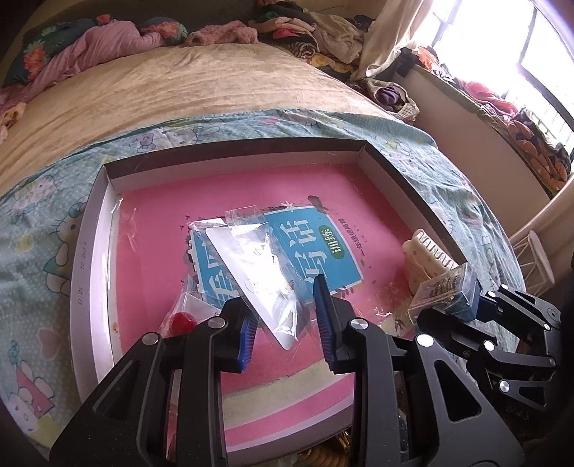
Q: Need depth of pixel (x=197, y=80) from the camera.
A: 40.6 cm
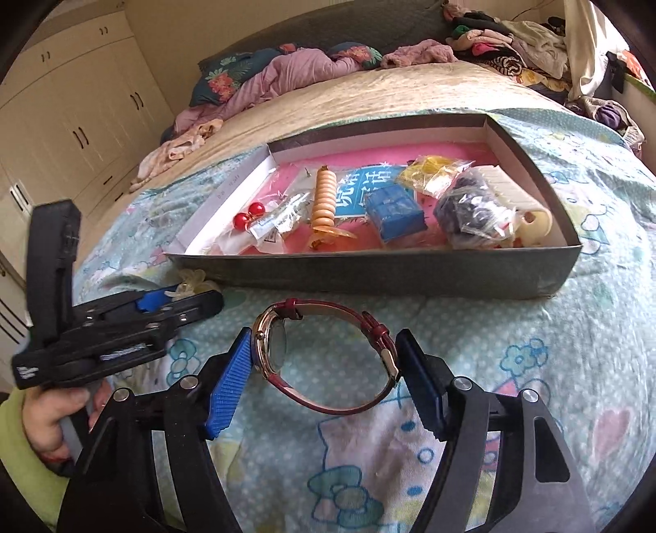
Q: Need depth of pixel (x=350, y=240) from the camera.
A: 18.3 cm
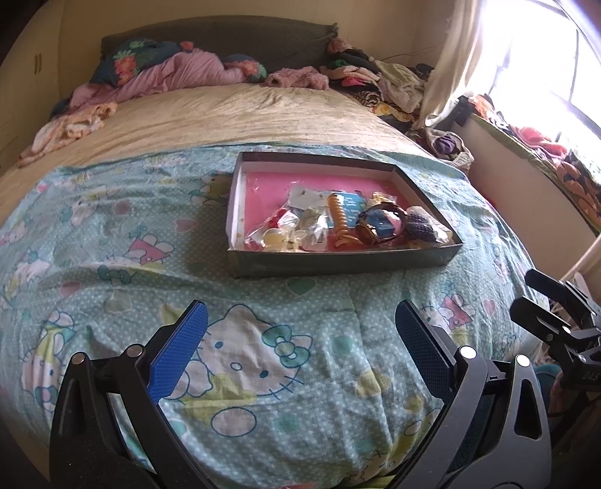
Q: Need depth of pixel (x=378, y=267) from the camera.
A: 25.3 cm
